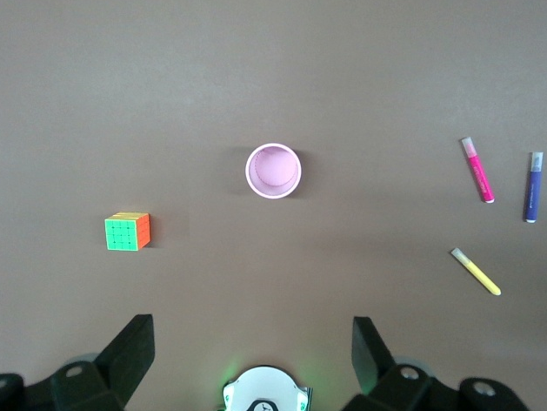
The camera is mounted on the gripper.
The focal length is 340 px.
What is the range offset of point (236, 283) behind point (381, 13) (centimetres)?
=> 11.9 cm
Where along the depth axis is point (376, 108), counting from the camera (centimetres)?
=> 61.2 cm
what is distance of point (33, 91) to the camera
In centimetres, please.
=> 63.7 cm
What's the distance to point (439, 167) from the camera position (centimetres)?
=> 62.9 cm
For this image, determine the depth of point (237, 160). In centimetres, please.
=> 64.5 cm
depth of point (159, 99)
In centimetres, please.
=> 62.9 cm
